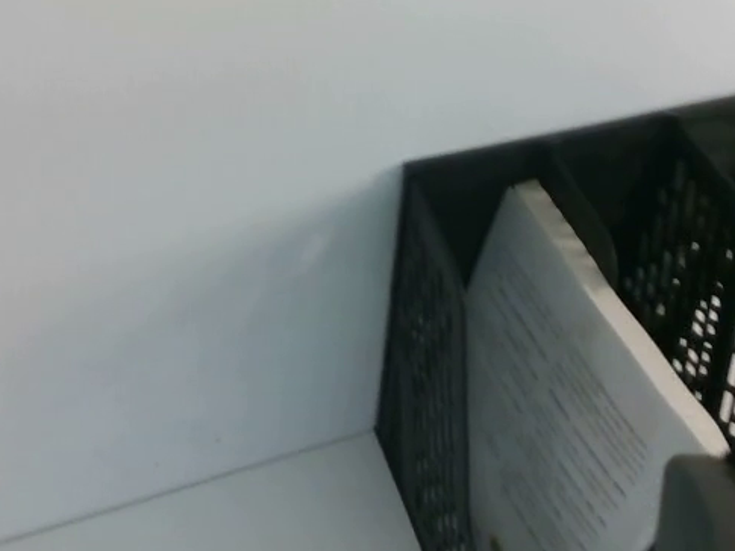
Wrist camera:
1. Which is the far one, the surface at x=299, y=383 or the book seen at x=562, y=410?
The surface at x=299, y=383 is the farther one.
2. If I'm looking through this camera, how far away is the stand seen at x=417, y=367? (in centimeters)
Looks like 57.2 centimeters.
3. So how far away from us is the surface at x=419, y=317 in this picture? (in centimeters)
Depth: 54.9 centimeters.
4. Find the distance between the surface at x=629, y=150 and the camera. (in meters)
0.573 meters, roughly.
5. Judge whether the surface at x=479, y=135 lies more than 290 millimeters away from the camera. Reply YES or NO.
YES
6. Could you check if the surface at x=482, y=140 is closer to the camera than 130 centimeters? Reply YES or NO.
YES
